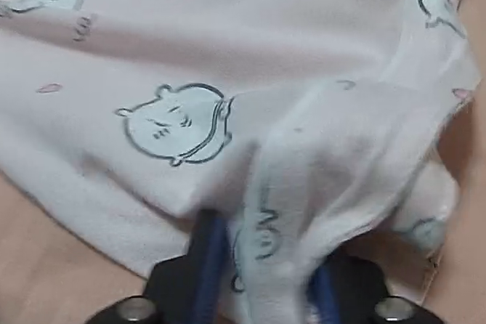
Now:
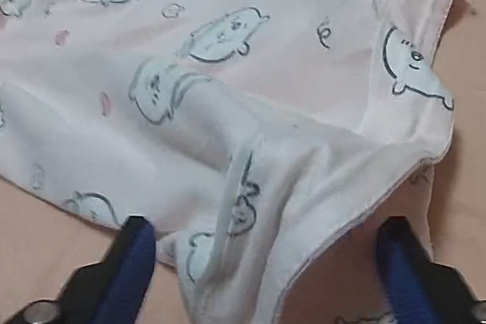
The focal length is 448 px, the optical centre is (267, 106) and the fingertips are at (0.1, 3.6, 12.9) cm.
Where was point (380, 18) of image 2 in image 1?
out of view
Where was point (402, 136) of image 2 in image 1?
[436, 67]
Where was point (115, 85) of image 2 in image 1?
[111, 7]
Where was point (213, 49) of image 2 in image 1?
out of view
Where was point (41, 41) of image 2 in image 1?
out of view
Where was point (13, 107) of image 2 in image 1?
out of view
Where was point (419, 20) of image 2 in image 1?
out of view
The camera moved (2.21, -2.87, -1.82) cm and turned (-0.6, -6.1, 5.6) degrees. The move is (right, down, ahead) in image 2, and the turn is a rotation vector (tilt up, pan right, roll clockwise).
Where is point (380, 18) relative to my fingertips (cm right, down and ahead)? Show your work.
In image 1: out of view, so can't triangulate
Depth by eye ≈ 17.2 cm
Right of the camera ≈ 4.5 cm
Down from the camera ≈ -3.5 cm
From the fingertips = (right, down, depth) − fingertips = (4.5, -3.5, 17.2) − (0.1, 3.6, 12.9) = (4.4, -7.1, 4.3) cm
Between the fingers? no
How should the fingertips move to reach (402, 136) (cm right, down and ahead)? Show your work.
In image 1: (436, 67)
Lens distortion: small
Without the rotation = (436, 67) rotated by (0.6, 6.1, -5.6) degrees = (488, 41)
Parallax in y = 41 − 136 = -95 px
Pixels from centre = 41 − 106 = -65 px
Depth = (focal length × move down − pixels from centre × move ahead) / parallax = (448 × (-2.87) − (-65) × (-1.82)) / (-95) = (-1285.76 − 118.3) / (-95) = -1404.06 / (-95) = 14.8 cm
Right of the camera = (x − centre x) × depth / focal length = (402 − 267) × 14.8 / 448 = 4.5 cm
Down from the camera = (y − centre y) × depth / focal length = (136 − 106) × 14.8 / 448 = 1.0 cm
From the fingertips = (right, down, depth) − fingertips = (4.5, 1.0, 14.8) − (0.1, 3.6, 12.9) = (4.4, -2.6, 1.9) cm
Between the fingers? no
